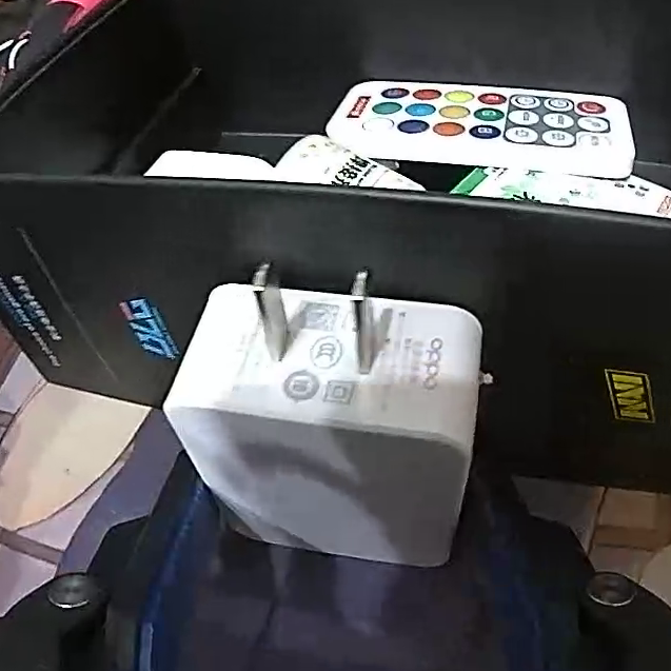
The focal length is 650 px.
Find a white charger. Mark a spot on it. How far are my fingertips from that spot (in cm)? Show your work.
Where the fingertips would meet: at (343, 486), depth ≈ 12.9 cm
White charger: at (323, 414), depth ≈ 9.0 cm
Ahead = object depth - fingertip depth = 9.0 - 12.9 = -3.9 cm
Right of the fingertips ≈ -0.3 cm
Down from the fingertips ≈ -2.2 cm
Total distance = √(ahead² + right² + down²) = √((-3.9)² + (-0.3)² + (-2.2)²) = 4.5 cm
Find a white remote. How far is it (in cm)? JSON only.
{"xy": [394, 119], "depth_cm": 17.6}
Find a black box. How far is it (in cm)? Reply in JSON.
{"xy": [646, 348], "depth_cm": 9.2}
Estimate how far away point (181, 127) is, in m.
0.204
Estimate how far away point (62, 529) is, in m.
0.137
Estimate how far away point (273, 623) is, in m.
0.118
